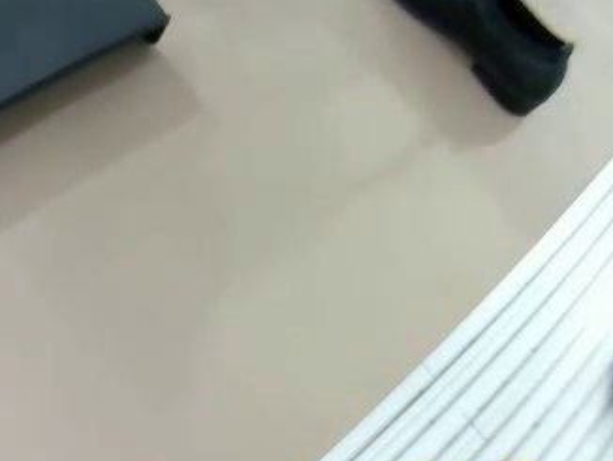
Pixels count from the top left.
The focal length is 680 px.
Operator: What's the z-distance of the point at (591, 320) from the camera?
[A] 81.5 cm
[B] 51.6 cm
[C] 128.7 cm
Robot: [A]
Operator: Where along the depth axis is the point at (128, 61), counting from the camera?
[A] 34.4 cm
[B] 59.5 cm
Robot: [B]
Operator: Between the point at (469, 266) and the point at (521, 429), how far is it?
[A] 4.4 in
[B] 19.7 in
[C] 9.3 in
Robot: [C]
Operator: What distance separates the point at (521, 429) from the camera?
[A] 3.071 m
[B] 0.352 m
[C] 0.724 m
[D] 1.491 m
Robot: [C]
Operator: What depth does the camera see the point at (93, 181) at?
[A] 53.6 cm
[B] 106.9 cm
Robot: [A]
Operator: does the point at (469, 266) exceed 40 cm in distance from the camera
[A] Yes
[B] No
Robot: [A]
